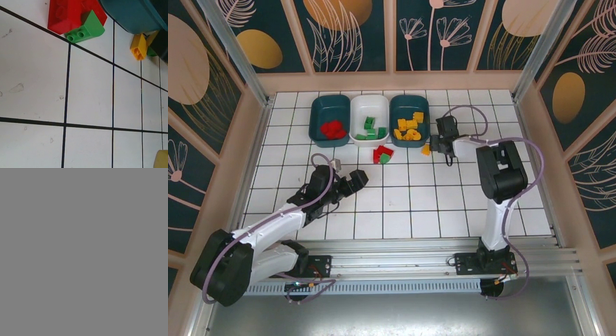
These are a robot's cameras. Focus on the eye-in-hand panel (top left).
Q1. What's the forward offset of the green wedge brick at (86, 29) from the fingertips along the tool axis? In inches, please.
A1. 6 in

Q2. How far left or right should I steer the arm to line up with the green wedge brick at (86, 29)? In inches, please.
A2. Right 1 in

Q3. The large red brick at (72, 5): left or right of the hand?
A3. Right

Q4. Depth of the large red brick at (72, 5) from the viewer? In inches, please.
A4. 8 in

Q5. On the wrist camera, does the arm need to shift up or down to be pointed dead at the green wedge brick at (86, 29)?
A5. Up

